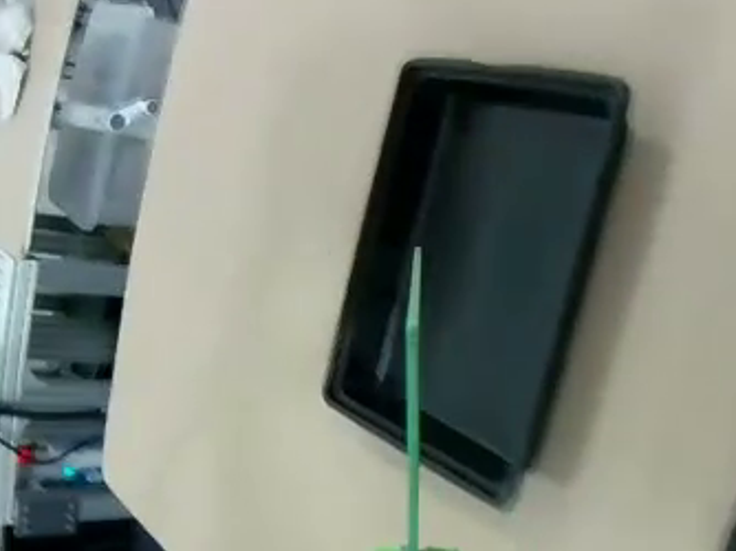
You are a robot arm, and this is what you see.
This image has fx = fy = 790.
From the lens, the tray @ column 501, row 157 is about 38 cm away.
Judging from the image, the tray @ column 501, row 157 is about 19 cm long.
